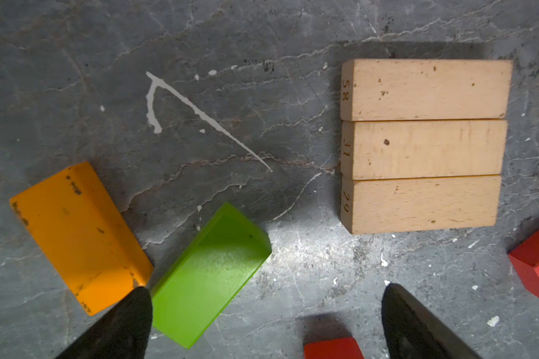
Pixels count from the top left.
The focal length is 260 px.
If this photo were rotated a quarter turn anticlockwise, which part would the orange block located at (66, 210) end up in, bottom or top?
bottom
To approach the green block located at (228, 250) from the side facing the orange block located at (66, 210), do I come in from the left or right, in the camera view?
left
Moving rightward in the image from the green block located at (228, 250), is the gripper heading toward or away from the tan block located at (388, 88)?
toward
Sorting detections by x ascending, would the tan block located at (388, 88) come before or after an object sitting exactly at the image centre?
after
